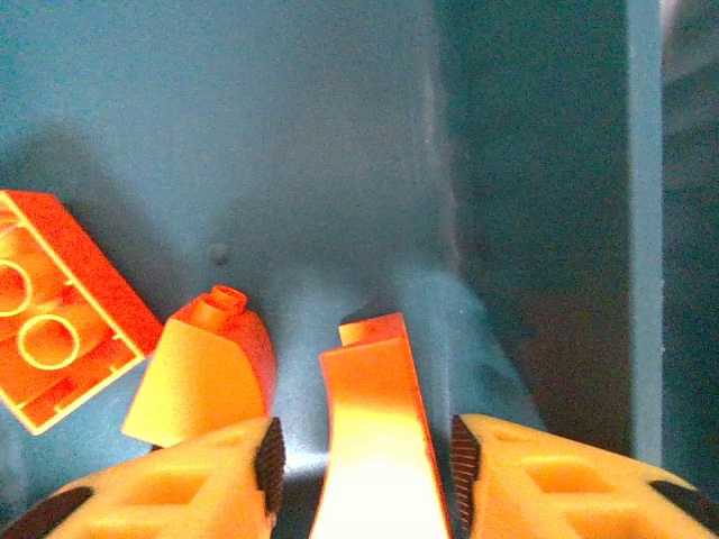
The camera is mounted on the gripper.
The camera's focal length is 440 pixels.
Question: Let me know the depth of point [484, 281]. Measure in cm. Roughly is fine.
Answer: Around 12 cm.

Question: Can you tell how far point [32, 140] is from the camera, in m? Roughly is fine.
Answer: Around 0.11 m.

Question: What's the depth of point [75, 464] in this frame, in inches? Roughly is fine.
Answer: Around 5 in.

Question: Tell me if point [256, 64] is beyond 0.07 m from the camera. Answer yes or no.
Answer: Yes.

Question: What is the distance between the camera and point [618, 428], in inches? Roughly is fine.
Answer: Around 3 in.

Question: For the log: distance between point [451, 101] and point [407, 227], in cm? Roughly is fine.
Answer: Around 4 cm.

